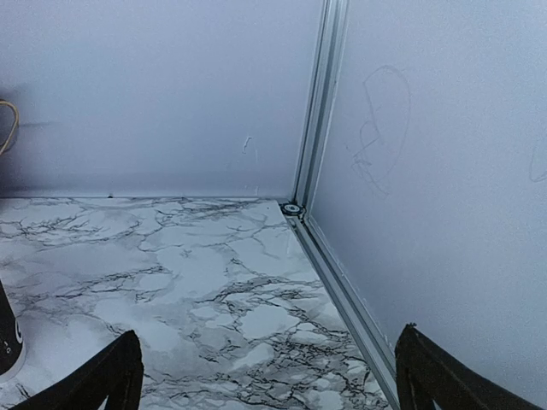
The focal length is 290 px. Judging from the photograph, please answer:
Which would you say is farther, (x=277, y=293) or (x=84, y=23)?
(x=84, y=23)

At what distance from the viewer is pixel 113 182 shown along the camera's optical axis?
0.458 metres

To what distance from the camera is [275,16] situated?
1.307 feet

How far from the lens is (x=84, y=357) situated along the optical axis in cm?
19.1

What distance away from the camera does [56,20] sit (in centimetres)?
31.2

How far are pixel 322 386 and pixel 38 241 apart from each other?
0.375 meters

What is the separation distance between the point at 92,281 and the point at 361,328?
0.286 m

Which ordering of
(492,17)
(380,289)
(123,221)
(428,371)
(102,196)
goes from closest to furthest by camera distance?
1. (428,371)
2. (492,17)
3. (380,289)
4. (123,221)
5. (102,196)

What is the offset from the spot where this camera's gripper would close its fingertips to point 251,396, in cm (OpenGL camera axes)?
(-1.2, -9.6, -9.8)

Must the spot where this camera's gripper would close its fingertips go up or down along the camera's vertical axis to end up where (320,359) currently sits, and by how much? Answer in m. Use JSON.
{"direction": "down", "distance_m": 0.085}

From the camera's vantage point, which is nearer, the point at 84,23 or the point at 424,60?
the point at 424,60

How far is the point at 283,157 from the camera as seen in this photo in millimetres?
515

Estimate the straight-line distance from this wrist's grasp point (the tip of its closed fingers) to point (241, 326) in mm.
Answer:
175

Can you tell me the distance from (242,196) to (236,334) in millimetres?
311

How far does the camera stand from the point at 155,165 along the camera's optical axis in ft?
1.527

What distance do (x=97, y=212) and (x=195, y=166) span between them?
179 mm

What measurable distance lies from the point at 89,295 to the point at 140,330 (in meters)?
0.072

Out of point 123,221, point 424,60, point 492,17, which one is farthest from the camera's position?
point 123,221

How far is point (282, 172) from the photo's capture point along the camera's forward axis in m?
0.528

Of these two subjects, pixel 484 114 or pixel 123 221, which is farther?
pixel 123 221

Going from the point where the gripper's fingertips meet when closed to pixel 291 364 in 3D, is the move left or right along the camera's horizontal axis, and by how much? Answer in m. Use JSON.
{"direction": "right", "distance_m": 0.020}

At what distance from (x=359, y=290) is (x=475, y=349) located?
0.197 m

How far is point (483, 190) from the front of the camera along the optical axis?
194mm

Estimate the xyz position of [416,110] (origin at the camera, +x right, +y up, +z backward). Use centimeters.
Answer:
(15.6, 9.6, -27.0)

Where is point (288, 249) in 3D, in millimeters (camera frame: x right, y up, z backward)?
(29, -61, -379)

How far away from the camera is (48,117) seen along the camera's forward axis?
1.238 feet

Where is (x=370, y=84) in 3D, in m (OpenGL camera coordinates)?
(0.137, 0.155, -0.351)
